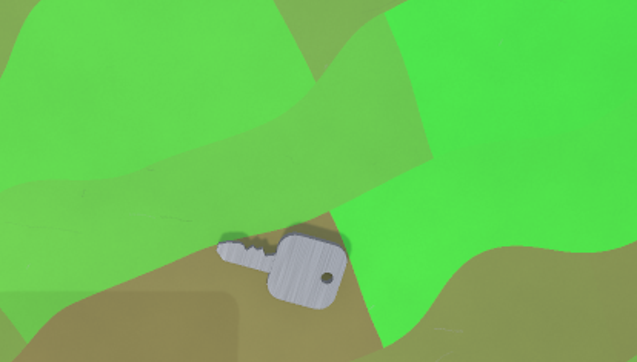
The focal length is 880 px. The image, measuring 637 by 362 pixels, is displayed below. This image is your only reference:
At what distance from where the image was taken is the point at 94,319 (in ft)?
0.934

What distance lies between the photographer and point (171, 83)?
0.876 feet

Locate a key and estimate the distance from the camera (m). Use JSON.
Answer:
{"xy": [294, 267], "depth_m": 0.282}

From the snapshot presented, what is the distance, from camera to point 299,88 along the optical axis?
10.66 inches

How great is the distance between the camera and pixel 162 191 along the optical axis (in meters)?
0.275
